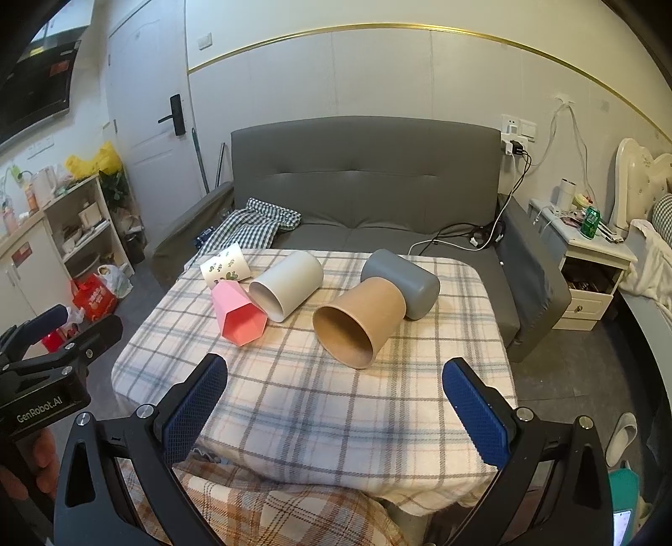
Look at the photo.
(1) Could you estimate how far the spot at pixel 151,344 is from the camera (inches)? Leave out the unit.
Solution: 13.3
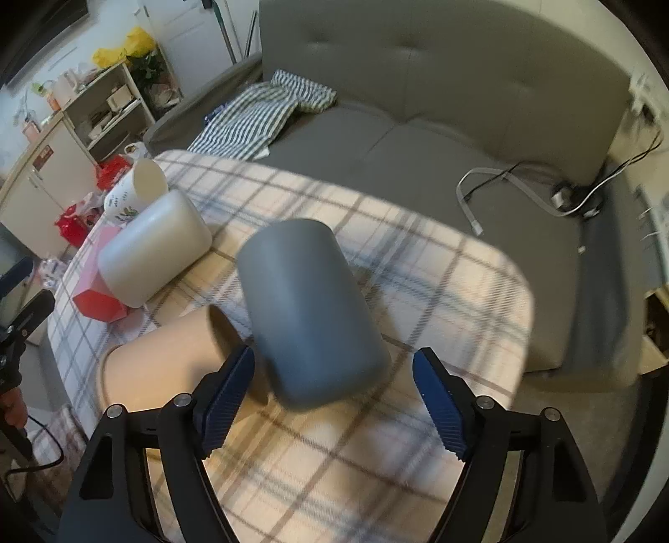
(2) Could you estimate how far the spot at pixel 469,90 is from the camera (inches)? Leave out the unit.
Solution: 17.5
